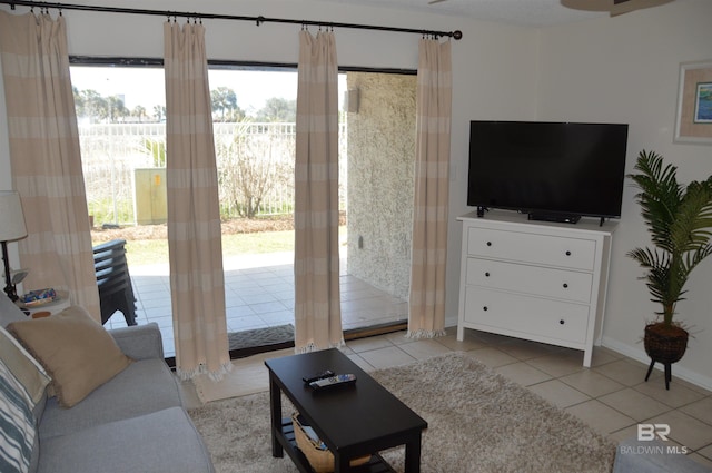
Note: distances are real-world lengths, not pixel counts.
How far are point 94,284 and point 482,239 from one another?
262 cm

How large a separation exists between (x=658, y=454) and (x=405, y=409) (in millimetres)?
910

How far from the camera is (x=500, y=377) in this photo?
140 inches

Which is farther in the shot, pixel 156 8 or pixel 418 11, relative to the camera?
pixel 418 11

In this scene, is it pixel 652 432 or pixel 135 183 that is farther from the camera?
pixel 135 183

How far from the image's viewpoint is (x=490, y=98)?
4.40 m

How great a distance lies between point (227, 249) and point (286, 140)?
924mm

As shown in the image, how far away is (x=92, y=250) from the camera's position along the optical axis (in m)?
3.24

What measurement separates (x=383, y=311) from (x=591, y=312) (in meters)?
1.71

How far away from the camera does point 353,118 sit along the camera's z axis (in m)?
4.96

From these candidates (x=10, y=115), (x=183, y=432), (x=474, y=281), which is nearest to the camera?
(x=183, y=432)

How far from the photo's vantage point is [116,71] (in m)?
3.31

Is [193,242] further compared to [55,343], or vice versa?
[193,242]

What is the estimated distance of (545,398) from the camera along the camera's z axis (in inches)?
131

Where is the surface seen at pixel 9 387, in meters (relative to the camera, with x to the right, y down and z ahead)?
(-1.21, 0.53, 1.91)

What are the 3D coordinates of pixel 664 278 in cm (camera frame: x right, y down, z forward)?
(194, 27, 343)

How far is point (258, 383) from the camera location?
3496mm

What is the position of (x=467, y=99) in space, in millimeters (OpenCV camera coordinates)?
(881, -1079, 4312)

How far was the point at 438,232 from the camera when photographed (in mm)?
4203

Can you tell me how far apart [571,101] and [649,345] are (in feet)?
6.38

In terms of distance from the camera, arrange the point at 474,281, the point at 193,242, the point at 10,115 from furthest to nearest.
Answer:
the point at 474,281
the point at 193,242
the point at 10,115

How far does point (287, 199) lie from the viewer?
4105mm

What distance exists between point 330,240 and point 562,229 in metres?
1.59
